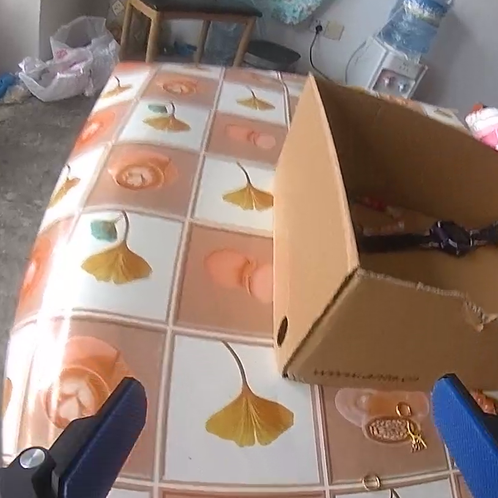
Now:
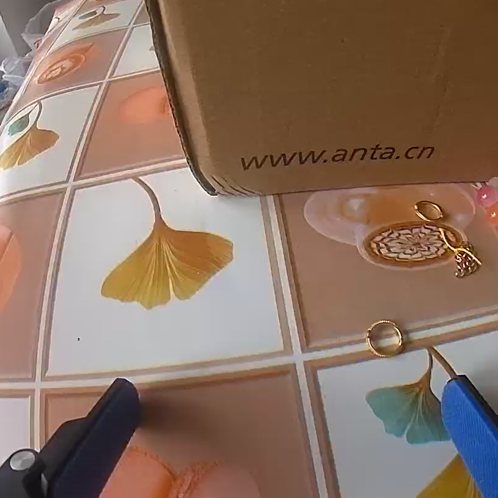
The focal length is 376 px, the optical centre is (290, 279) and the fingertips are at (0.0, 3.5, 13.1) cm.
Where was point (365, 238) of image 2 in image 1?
[366, 423]
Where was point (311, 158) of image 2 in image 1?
[352, 375]
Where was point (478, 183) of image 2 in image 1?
[434, 391]
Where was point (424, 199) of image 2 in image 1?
[402, 401]
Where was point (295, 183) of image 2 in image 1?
[334, 382]
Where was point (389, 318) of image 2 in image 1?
[374, 471]
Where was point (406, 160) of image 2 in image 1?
[401, 382]
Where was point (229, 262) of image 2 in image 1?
[291, 426]
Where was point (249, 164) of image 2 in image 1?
[318, 372]
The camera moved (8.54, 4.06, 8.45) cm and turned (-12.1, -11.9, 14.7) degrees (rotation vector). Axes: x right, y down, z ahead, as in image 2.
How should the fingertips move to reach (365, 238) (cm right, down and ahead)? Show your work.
Match in image 1: (366, 423)
Lens distortion: too large to triangulate
Estimated depth ~ 14.4 cm
Right of the camera = (x - centre x) * depth / focal length = (365 - 290) * 14.4 / 376 = 2.9 cm
Down from the camera = (y - centre y) * depth / focal length = (238 - 279) * 14.4 / 376 = -1.6 cm
From the fingertips = (right, down, depth) - fingertips = (2.9, -1.6, 14.4) - (0.0, 3.5, 13.1) = (2.9, -5.1, 1.3) cm
Between the fingers? no
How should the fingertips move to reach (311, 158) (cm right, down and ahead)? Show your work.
Match in image 1: (352, 375)
Lens distortion: small
With the camera's turn undone = (352, 375) rotated by (12.1, 11.9, -14.7) degrees = (446, 268)
Parallax in x = 446 - 311 = 135 px
Pixels from centre = 446 - 290 = 156 px
Depth = (focal length * move right - pixels from centre * move ahead) / parallax = (376 * 8.54 - 156 * 8.45) / 135 = (3211.04 - 1318.2) / 135 = 1892.84 / 135 = 14.0 cm
Right of the camera = (x - centre x) * depth / focal length = (311 - 290) * 14.0 / 376 = 0.8 cm
Down from the camera = (y - centre y) * depth / focal length = (158 - 279) * 14.0 / 376 = -4.5 cm
From the fingertips = (right, down, depth) - fingertips = (0.8, -4.5, 14.0) - (0.0, 3.5, 13.1) = (0.8, -8.0, 0.9) cm
Between the fingers? no
